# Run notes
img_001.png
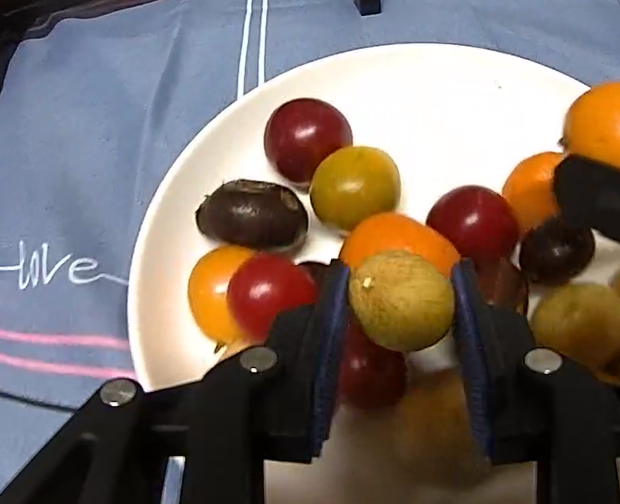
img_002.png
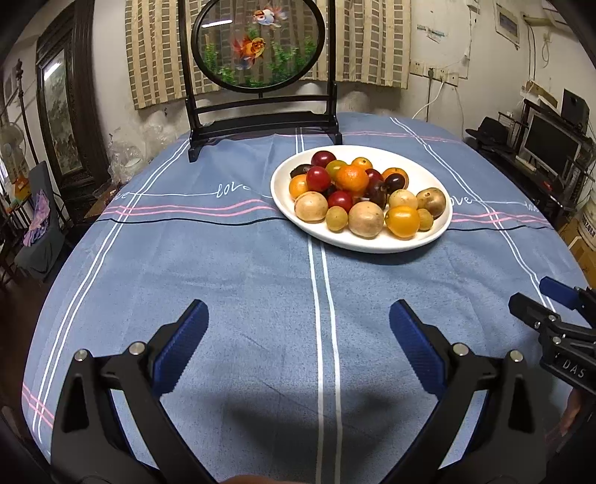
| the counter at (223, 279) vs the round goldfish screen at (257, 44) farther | the round goldfish screen |
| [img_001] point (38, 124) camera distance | 285 mm |
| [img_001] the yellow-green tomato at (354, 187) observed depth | 188 mm |
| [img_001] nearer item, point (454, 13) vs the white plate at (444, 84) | the white plate at (444, 84) |
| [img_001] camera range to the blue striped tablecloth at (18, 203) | 249 mm |
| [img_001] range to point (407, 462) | 146 mm |
